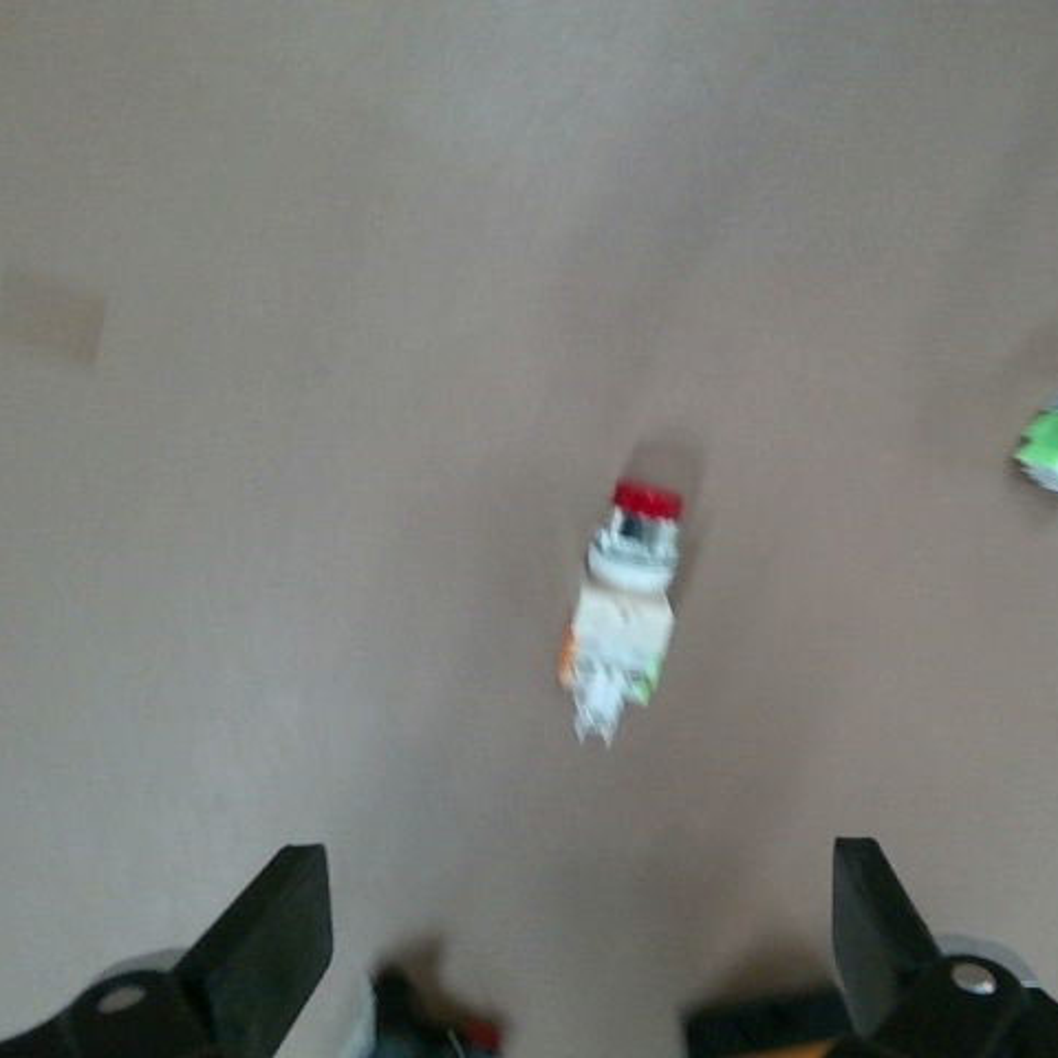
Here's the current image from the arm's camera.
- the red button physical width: 3 centimeters
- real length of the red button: 9 centimeters
